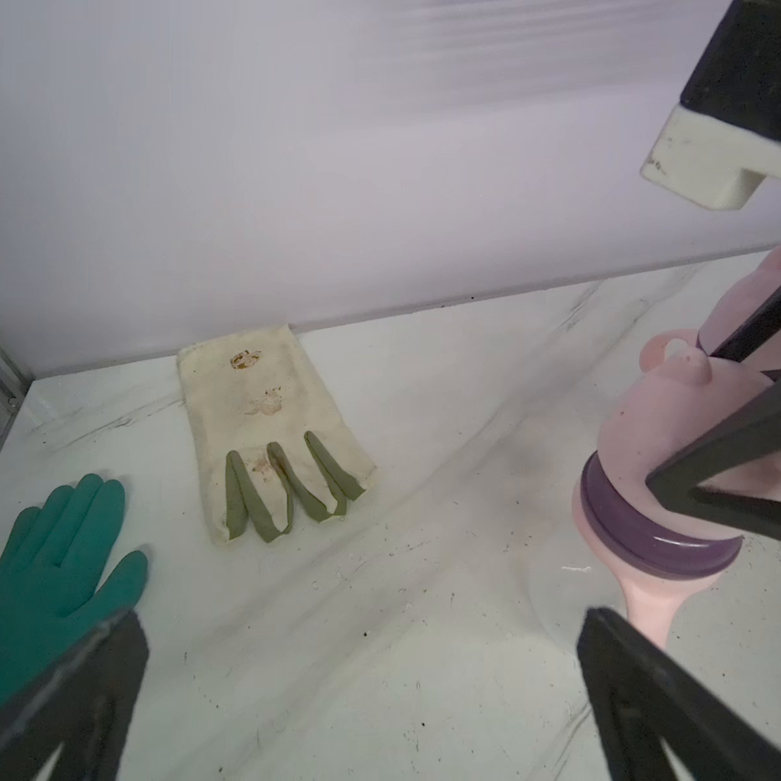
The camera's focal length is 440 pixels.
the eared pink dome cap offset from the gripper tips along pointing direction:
95 mm
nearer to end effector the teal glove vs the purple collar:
the purple collar
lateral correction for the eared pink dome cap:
right by 119 mm
